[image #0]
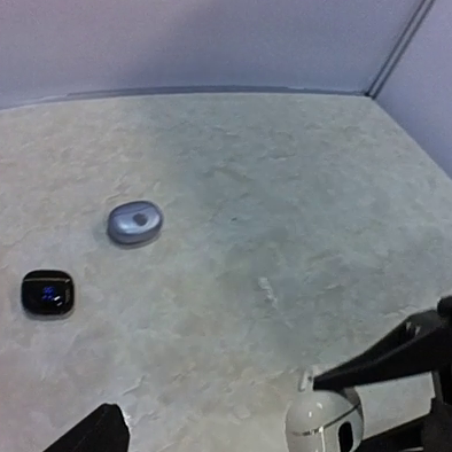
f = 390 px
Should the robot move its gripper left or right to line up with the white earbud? Right.
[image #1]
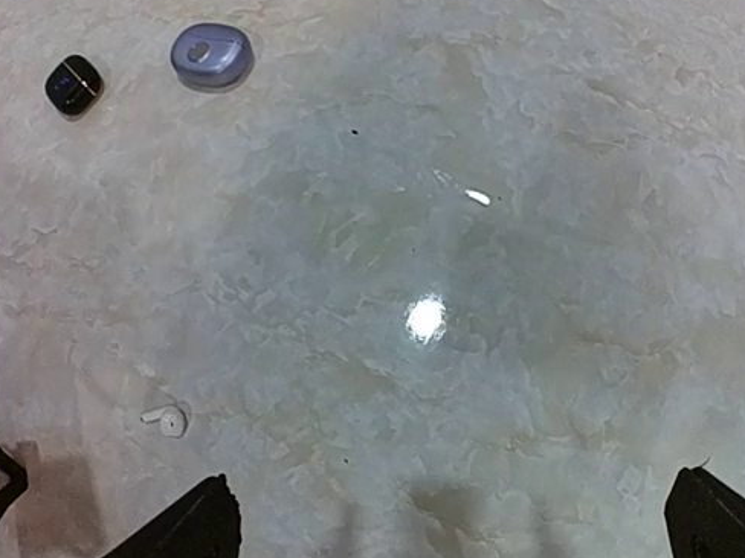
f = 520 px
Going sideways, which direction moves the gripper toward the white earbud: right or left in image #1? Left.
